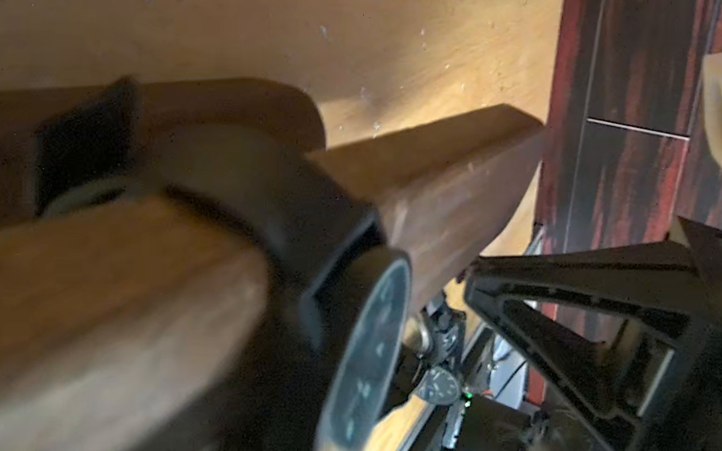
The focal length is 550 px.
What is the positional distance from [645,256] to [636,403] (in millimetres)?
48

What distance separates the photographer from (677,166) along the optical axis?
598 mm

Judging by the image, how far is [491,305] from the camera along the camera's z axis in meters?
0.22

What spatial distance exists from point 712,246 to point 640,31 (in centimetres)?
44.6

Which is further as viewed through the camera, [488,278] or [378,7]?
[378,7]

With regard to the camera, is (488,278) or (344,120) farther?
(344,120)

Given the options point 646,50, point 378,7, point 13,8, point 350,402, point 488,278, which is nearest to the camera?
point 350,402

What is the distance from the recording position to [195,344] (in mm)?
72

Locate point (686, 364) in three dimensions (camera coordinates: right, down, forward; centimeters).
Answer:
(10.5, 4.1, 18.0)

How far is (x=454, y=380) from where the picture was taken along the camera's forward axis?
1.311 feet

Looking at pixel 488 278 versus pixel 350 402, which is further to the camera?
pixel 488 278

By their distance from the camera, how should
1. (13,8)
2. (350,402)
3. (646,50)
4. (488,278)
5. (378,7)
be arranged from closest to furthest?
(350,402) < (13,8) < (488,278) < (378,7) < (646,50)

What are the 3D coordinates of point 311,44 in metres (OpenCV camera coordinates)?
(-0.019, -0.067, 0.213)

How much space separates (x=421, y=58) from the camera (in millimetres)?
298

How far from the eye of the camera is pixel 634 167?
622 millimetres

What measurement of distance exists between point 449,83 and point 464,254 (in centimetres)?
19.5

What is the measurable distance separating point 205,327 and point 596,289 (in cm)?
16.3

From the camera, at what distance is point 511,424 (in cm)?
45.6

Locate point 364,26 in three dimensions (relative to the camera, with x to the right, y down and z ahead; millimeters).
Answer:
(2, -84, 241)

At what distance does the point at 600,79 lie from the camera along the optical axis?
604 millimetres

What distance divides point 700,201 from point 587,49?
0.662 ft

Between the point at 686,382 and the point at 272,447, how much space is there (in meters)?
0.15

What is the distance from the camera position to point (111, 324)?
0.206 feet
